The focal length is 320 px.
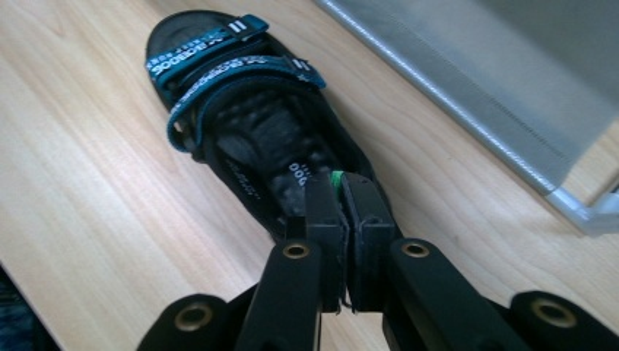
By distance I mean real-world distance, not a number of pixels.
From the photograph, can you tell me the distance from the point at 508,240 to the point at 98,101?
0.290 metres

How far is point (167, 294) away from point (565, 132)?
0.274 meters

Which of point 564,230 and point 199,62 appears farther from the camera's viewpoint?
point 564,230

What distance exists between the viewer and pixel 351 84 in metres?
0.219

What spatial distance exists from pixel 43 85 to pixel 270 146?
18.8 cm

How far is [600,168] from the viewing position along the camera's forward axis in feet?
0.652

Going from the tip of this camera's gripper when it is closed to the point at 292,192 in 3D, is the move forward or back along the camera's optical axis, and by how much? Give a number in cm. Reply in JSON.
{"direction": "forward", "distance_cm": 5.7}

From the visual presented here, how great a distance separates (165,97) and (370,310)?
0.141 metres

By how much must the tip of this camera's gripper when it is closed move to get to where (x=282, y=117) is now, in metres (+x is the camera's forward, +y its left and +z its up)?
(0.063, 0.023, 0.038)

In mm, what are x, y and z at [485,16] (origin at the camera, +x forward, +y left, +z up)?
(221, -124, 111)

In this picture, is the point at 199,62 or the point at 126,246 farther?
the point at 126,246

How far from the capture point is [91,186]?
21.3 centimetres

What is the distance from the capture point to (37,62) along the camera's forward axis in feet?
0.767

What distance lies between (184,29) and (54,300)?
0.185m

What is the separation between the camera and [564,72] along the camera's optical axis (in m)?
0.211

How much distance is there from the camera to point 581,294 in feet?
0.608

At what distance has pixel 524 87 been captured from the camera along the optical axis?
0.210m

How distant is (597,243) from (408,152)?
0.408 ft

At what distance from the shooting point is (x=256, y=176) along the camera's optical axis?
17.0cm

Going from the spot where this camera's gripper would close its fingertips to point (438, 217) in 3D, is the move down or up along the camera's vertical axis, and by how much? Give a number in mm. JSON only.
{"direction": "down", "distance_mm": 20}

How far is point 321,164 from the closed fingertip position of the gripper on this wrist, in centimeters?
6.2

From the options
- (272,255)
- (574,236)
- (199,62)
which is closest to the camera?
(272,255)

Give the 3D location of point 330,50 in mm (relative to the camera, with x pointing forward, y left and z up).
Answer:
(224, -15, 88)

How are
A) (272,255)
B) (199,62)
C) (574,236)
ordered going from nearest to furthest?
1. (272,255)
2. (199,62)
3. (574,236)

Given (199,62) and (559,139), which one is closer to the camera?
(199,62)

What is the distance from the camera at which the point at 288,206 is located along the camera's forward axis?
167mm

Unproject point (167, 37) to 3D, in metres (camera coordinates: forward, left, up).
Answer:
(0.172, 0.077, 0.075)
